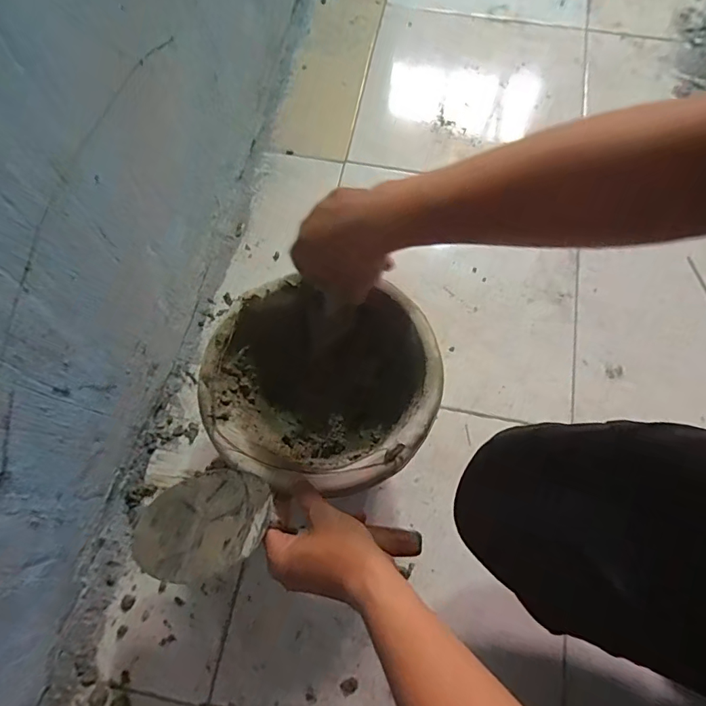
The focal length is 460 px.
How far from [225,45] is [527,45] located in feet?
2.001

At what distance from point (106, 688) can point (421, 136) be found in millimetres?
926

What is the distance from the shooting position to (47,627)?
19.82 inches

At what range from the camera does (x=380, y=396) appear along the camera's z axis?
596 millimetres

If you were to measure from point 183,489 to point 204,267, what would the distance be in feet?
1.153

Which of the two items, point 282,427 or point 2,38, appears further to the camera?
point 282,427

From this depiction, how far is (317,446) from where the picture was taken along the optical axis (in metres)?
0.621

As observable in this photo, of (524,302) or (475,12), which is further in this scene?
(475,12)

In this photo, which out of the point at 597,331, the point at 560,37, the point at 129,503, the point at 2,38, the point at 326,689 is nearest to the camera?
the point at 2,38

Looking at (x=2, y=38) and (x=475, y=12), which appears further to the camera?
(x=475, y=12)

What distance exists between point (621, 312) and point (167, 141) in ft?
2.242

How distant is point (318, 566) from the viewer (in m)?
0.380

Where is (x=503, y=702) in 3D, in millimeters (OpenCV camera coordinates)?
(90, 209, 277)

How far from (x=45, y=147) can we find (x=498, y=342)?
58.8 centimetres

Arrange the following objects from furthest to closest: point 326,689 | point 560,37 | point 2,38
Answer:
point 560,37, point 326,689, point 2,38

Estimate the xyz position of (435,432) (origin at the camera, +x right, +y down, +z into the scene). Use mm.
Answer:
(115, 110, 644)

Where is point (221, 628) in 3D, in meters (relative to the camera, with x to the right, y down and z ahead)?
(-0.160, 0.336, 0.564)

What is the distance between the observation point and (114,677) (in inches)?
21.37

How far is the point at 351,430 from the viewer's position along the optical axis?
613 millimetres

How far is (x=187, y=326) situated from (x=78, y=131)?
0.306 m

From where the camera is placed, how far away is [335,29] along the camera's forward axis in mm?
933

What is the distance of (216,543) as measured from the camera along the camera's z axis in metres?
0.420

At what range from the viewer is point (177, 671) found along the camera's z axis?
0.548 metres
